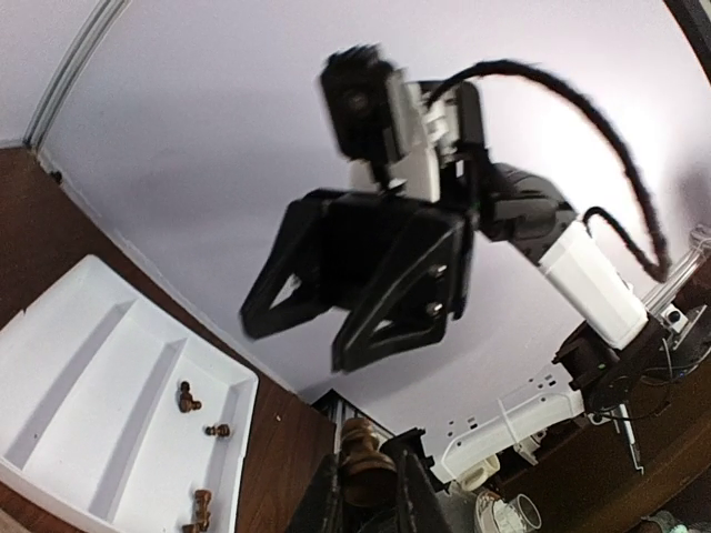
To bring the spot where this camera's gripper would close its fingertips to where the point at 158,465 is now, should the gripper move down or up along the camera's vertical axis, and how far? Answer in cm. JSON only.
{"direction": "down", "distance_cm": 13.1}

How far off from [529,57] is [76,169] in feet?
2.444

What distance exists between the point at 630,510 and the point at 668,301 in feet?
7.396

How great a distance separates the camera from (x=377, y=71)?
0.137 meters

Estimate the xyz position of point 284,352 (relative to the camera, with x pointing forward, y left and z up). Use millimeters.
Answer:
(617, 137, -128)

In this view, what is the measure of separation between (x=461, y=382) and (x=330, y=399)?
0.241m

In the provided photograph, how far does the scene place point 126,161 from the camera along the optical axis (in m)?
0.490

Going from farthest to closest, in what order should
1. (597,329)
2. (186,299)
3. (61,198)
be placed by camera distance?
(186,299) > (61,198) > (597,329)

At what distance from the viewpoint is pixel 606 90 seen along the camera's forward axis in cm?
46.0

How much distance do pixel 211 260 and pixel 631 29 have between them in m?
0.797

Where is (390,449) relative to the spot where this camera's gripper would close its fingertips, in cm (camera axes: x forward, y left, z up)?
(33.3, -3.0, -15.8)

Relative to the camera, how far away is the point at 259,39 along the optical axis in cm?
43.9

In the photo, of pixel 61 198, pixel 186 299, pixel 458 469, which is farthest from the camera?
pixel 186 299

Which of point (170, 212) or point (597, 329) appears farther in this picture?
point (170, 212)

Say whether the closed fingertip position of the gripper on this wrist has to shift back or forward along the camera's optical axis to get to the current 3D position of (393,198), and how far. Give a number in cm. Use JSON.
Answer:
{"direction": "forward", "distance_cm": 9.7}

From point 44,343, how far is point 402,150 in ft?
1.241

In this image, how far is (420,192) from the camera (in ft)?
0.632

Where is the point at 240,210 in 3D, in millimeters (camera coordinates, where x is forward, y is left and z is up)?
(528, 185, 99)

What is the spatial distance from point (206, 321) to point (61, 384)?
312 mm

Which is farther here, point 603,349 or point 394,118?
point 603,349

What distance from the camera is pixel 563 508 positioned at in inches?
76.86

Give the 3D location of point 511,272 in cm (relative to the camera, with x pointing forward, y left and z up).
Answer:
(58.2, -24.0, 0.8)

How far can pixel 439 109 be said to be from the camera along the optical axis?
8.99 inches

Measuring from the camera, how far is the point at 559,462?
7.187ft

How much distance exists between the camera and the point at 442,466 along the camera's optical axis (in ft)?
1.276

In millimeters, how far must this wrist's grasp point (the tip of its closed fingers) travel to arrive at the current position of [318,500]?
27

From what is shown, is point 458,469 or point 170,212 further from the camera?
point 170,212
